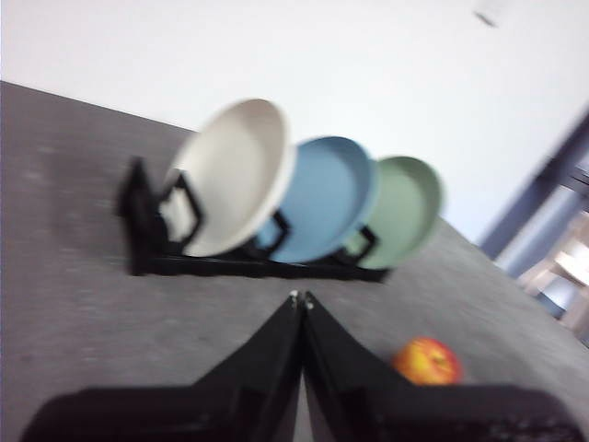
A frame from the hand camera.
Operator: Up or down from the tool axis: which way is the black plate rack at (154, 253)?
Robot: Move down.
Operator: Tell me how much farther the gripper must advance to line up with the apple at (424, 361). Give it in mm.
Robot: 255 mm forward.
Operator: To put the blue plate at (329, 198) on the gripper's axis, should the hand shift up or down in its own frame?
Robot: It's down.
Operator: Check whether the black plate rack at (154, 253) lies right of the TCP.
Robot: Nope
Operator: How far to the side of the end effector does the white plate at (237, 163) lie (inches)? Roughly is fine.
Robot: Just about 3 in left.
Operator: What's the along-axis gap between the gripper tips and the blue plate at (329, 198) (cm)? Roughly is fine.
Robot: 43 cm in the pointing direction.
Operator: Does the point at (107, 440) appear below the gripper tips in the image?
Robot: Yep.
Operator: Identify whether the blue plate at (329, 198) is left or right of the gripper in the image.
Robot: right
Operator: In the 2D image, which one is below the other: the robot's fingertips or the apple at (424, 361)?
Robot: In the 2D image, the apple at (424, 361) is below the robot's fingertips.
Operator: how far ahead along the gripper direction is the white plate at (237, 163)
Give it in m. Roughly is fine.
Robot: Looks like 0.40 m.
